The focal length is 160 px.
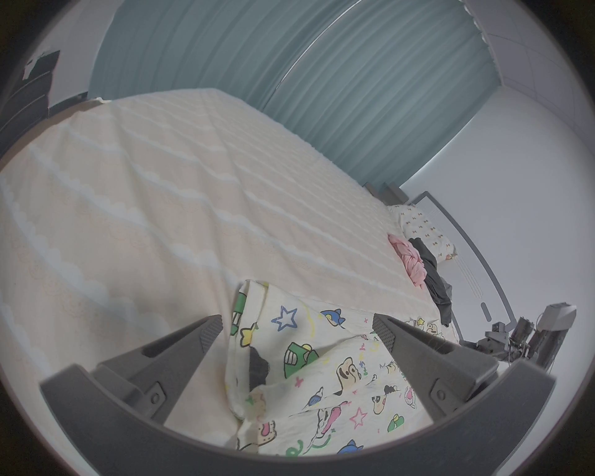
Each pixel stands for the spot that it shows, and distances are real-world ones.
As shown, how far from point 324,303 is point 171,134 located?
39.1cm

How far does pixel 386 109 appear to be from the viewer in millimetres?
1019

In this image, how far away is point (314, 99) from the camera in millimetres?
963

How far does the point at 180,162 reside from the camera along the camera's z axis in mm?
197

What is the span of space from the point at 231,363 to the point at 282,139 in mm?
775

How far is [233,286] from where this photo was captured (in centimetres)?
14.7

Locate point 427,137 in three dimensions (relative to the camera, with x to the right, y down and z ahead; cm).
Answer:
(136.6, -105.6, 121.2)

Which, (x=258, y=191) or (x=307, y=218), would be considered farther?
(x=307, y=218)

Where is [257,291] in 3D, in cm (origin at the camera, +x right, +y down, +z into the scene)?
(-3.5, 4.7, 13.5)

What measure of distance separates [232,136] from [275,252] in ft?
1.181

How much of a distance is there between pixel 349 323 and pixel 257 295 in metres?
0.147

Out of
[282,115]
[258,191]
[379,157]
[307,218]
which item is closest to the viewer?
[258,191]

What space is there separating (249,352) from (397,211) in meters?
1.550

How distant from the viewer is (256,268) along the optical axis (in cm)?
17.9

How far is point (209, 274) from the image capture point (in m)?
0.137

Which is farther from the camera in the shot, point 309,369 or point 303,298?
point 303,298

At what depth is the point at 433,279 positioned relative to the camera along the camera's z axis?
72.5cm

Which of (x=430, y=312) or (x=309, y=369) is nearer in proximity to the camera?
(x=309, y=369)

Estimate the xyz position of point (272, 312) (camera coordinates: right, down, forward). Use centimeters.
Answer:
(-2.1, 6.5, 13.2)

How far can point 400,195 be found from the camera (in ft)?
5.226

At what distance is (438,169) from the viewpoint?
130.6 cm

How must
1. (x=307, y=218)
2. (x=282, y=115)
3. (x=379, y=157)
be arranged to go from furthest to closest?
(x=379, y=157)
(x=282, y=115)
(x=307, y=218)

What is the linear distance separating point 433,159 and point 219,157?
2.174m
